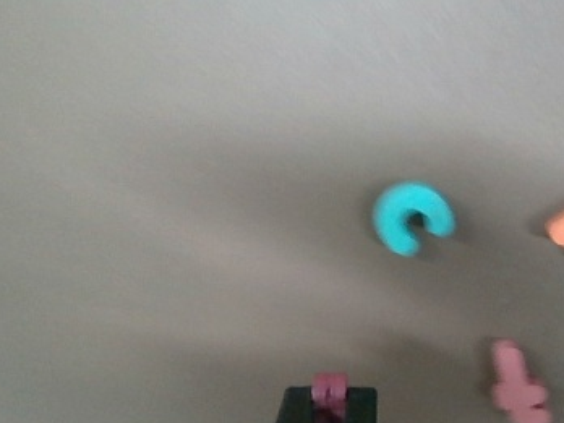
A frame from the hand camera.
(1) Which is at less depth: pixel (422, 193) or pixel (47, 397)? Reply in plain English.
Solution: Pixel (422, 193) sits closer.
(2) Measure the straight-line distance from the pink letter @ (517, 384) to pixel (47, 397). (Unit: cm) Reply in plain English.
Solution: The distance is about 17.9 centimeters.
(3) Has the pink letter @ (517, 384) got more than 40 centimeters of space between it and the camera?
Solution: No.
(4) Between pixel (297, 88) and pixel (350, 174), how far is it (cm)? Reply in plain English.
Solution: Best guess: 3.5 centimeters.
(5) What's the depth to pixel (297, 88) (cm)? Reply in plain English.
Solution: Approximately 21.5 centimeters.
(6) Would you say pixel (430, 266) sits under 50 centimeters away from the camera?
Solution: Yes.
